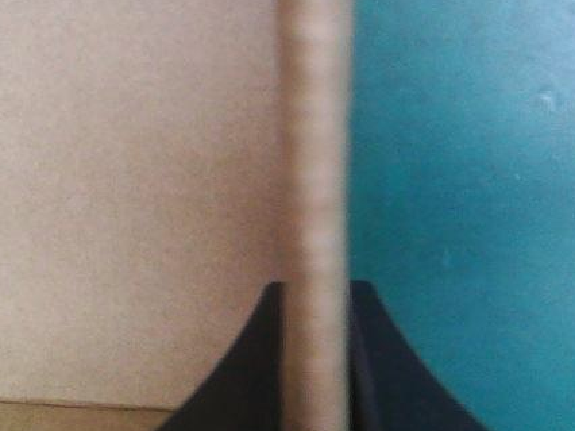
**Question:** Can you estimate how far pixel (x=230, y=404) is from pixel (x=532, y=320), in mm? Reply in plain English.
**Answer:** That's roughly 93 millimeters.

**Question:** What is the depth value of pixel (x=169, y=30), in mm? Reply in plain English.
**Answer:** Somewhere near 143 millimeters.

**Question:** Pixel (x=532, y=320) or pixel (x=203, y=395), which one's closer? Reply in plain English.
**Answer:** Closer: pixel (x=203, y=395)

